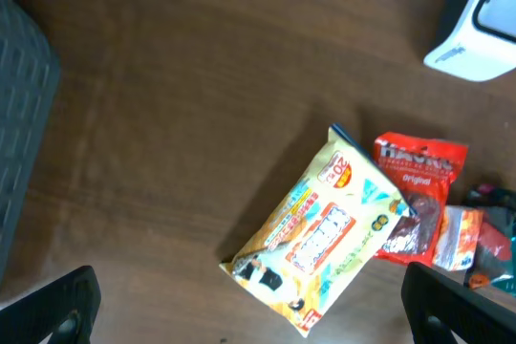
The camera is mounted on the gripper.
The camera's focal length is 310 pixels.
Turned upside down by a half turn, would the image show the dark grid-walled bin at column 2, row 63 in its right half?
yes

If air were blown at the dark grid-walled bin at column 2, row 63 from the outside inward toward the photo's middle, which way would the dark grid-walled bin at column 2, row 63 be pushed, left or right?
right

